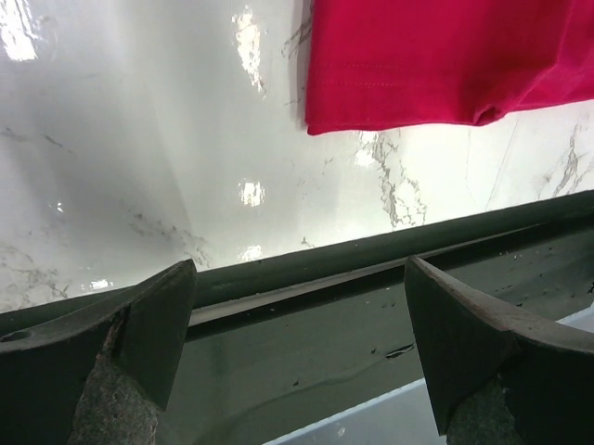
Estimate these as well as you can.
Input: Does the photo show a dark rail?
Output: yes
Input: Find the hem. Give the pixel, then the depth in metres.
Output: (445, 65), 0.154 metres
